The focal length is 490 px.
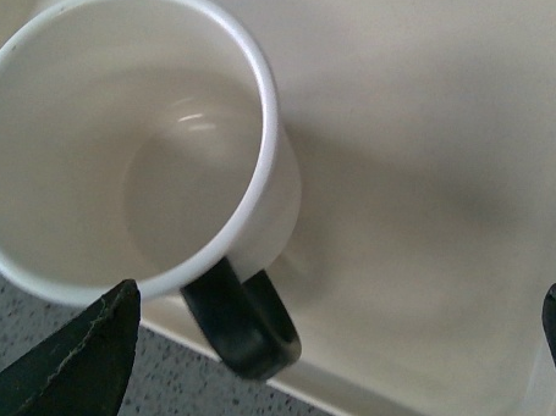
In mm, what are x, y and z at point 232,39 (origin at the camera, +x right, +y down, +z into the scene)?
(-13, -47, 135)

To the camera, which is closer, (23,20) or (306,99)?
(306,99)

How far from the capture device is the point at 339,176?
0.683 feet

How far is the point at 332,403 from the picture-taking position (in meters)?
0.187

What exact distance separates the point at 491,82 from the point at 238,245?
0.476 ft

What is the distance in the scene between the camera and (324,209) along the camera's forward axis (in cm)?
20.6

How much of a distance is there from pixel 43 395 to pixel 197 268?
55 millimetres

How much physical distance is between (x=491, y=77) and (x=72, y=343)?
197 mm

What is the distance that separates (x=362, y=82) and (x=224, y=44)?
0.090 metres

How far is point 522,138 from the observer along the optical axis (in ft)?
0.654

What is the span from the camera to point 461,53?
21.2 centimetres

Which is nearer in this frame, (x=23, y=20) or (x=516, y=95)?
(x=516, y=95)

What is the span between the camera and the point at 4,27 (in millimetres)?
252

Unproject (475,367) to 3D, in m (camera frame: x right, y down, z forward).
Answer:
(0.075, 0.061, 0.183)

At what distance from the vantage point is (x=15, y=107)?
0.151 meters

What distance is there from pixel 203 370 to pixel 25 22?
0.199 m

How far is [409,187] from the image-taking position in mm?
202

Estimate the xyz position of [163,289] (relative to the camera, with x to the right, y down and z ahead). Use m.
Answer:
(-0.028, 0.020, 0.123)

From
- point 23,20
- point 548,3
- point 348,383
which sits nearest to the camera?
point 348,383

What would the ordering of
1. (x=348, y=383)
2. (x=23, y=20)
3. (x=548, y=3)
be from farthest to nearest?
(x=23, y=20), (x=548, y=3), (x=348, y=383)

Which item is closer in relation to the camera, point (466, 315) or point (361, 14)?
point (466, 315)

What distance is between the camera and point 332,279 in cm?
19.9

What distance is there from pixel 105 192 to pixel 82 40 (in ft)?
0.223
